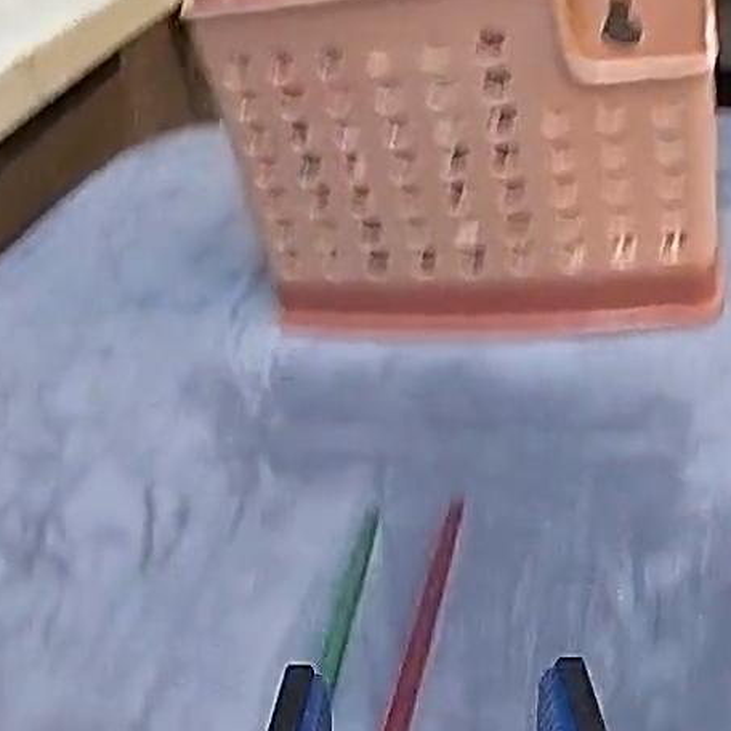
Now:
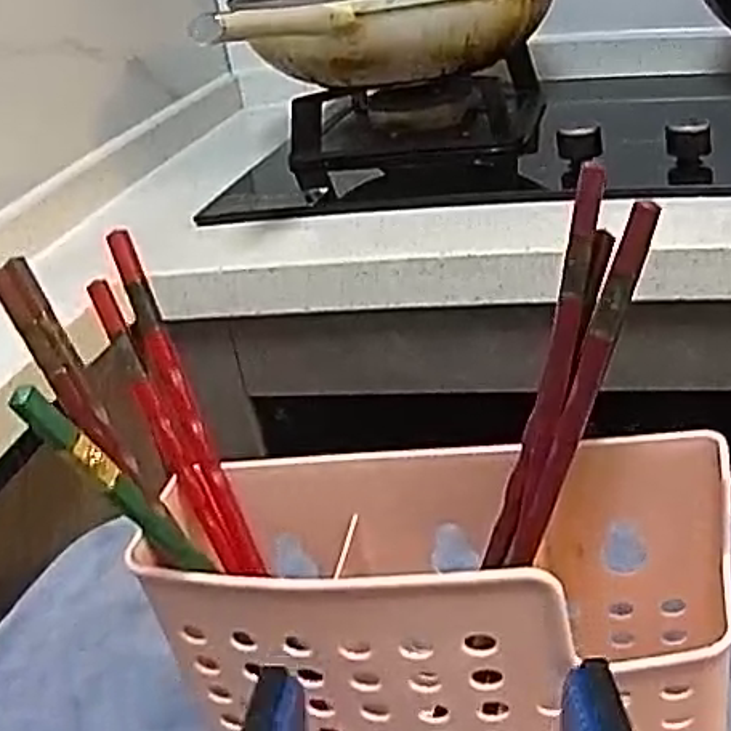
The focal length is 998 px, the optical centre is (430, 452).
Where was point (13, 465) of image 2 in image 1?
[57, 114]
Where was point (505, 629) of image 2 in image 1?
[514, 26]
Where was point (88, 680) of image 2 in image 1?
[127, 239]
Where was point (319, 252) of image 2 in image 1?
out of view
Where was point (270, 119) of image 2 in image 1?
out of view
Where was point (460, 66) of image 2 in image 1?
out of view
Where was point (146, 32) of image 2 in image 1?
out of view
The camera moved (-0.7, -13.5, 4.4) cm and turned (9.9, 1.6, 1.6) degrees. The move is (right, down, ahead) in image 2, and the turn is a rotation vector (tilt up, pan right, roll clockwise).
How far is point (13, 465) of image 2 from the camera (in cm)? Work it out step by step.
In image 1: (57, 114)
Lens distortion: too large to triangulate
Depth ~ 64.5 cm
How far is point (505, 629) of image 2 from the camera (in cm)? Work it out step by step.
In image 1: (514, 26)
Lens distortion: too large to triangulate
Depth ~ 27.9 cm
